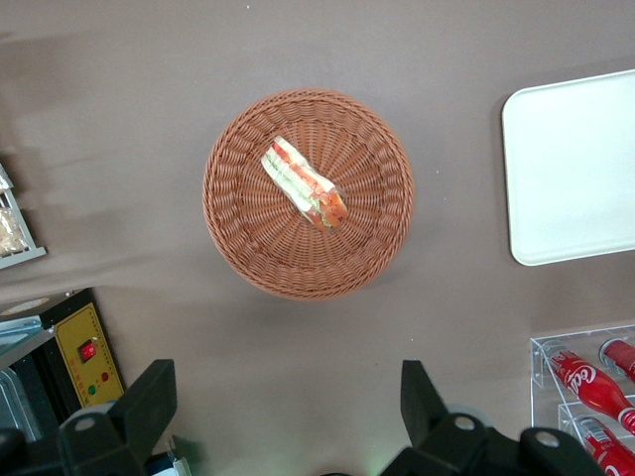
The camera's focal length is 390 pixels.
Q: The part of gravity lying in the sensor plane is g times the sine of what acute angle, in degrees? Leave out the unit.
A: 11
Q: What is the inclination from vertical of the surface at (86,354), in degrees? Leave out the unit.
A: 2
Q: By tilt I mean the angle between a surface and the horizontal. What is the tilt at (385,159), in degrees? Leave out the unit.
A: 60
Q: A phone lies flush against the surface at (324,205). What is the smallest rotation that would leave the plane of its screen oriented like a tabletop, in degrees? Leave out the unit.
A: 56
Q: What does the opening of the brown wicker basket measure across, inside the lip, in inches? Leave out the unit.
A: 11
